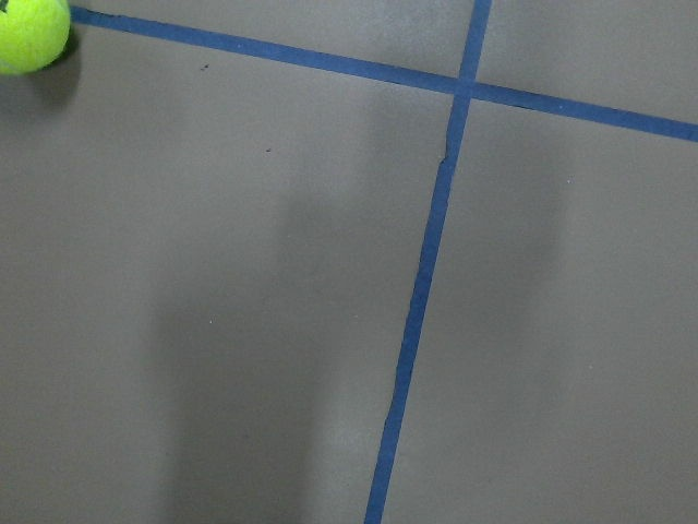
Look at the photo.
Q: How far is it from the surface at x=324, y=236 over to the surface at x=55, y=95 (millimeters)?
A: Around 192 millimetres.
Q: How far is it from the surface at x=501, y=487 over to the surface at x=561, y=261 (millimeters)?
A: Around 141 millimetres.
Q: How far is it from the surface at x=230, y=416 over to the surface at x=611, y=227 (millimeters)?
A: Around 258 millimetres.
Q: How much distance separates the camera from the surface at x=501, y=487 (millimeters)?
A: Around 305 millimetres.
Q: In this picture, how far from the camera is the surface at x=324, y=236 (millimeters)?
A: Around 309 millimetres.
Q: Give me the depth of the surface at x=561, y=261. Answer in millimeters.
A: Around 303 millimetres.
